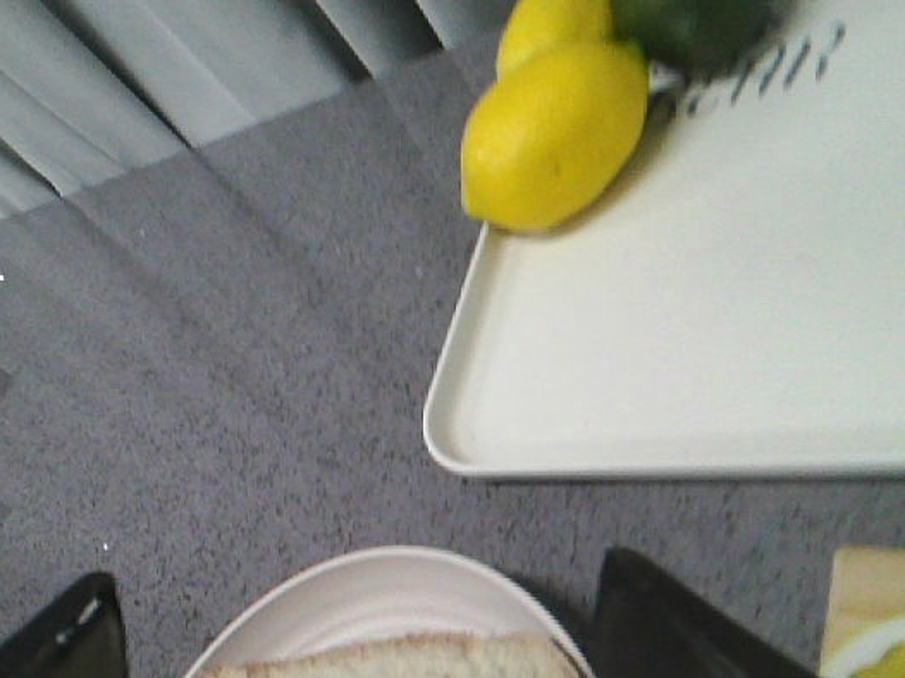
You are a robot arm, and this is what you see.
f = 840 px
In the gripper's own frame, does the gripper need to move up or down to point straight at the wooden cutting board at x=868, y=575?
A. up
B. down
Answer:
B.
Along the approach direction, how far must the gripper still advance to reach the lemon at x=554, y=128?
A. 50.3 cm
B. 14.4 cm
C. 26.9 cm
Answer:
C.
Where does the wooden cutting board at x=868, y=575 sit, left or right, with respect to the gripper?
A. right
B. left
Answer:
A.
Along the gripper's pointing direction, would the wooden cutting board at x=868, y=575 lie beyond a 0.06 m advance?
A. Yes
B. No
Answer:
A.
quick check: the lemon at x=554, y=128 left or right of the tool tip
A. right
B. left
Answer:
A.
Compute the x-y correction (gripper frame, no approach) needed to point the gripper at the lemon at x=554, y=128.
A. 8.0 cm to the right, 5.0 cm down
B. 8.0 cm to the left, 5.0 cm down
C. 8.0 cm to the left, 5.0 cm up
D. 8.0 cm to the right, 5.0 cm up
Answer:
D.
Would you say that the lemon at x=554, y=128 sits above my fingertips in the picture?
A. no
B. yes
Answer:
B.
